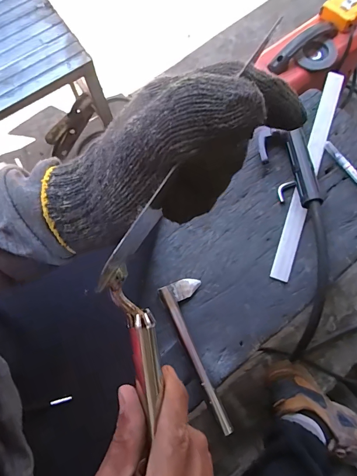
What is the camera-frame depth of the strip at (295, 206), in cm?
53.5
